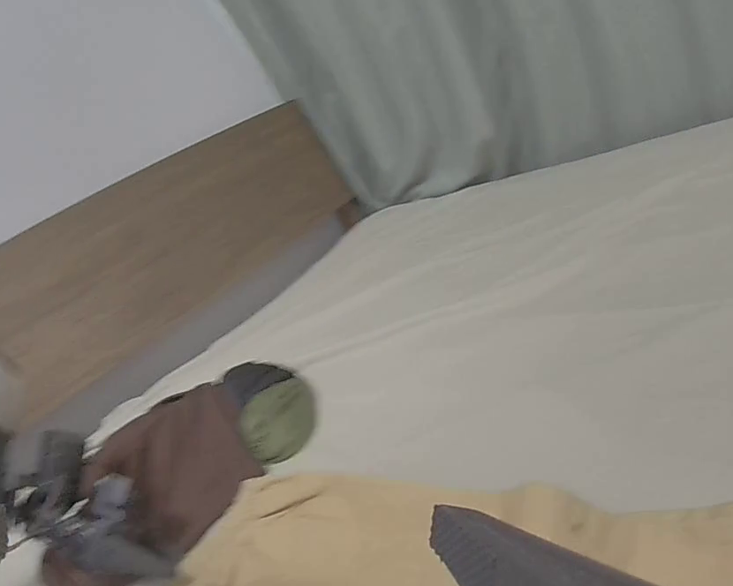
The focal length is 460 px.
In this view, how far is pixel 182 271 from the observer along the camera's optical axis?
3.651 feet

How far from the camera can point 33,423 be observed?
0.790 meters

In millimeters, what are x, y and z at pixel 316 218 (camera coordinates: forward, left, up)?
(1454, 153, 237)

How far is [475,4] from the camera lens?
108.7 cm

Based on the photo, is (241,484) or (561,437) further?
(241,484)

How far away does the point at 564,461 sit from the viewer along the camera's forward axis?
393mm

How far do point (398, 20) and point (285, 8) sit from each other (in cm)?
39.0

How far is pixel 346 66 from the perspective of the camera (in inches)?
53.22

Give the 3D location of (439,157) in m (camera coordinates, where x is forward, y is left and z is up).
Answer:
(1.376, -0.228, 0.397)

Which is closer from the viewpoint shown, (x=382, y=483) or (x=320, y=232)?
(x=382, y=483)

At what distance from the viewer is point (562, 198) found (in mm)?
949

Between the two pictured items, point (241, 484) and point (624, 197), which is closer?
point (241, 484)

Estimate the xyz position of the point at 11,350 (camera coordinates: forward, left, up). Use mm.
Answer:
(783, 752, -134)

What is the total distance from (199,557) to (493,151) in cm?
119.3

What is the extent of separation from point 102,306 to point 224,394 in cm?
49.7

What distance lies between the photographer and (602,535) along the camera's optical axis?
281 mm

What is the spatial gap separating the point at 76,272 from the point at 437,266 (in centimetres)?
80.8

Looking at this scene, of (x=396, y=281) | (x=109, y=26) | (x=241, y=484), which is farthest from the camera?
(x=109, y=26)

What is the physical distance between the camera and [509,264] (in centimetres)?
79.6

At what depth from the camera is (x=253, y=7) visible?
4.283 ft

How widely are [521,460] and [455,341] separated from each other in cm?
24.8

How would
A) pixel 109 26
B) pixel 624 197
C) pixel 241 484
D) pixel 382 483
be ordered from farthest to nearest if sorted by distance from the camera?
pixel 109 26
pixel 624 197
pixel 241 484
pixel 382 483

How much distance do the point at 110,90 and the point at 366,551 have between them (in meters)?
1.267
